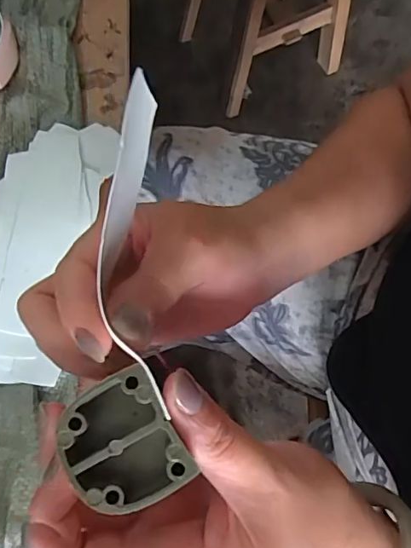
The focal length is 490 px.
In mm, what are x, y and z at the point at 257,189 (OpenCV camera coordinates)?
(48, -79, 469)

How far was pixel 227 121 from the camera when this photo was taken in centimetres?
115.5

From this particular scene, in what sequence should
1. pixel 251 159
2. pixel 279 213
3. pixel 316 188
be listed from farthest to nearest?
pixel 251 159 → pixel 316 188 → pixel 279 213

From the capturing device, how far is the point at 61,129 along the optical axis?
333mm

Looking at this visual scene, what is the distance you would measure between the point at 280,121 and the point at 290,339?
2.609ft

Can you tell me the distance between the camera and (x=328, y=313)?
18.07 inches

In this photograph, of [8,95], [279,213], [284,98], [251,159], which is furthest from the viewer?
[284,98]

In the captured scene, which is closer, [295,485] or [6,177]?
[295,485]

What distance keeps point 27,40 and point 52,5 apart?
41 millimetres

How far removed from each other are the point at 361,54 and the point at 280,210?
111.9 cm

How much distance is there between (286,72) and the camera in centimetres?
113.3

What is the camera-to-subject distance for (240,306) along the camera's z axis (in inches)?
10.16

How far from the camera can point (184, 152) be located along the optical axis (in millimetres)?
473

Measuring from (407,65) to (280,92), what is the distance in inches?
13.31

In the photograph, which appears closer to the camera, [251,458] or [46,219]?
[251,458]

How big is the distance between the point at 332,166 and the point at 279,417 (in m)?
0.74

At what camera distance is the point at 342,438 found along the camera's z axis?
42.6 centimetres

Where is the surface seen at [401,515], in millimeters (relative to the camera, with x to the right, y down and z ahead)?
(96, 118, 242)

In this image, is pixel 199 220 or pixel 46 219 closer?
pixel 199 220

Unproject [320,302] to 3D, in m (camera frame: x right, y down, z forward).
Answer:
(0.107, 0.027, 0.463)

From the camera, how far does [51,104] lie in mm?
345

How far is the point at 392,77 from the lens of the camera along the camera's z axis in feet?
4.00

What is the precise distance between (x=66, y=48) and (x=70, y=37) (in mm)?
10
